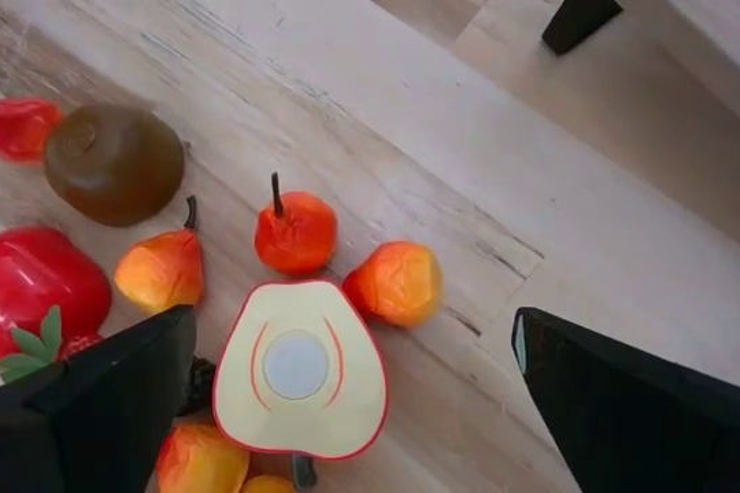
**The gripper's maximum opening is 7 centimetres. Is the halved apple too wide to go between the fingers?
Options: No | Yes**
No

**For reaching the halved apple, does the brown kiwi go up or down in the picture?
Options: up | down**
down

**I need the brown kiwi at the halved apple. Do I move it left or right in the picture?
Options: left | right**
right

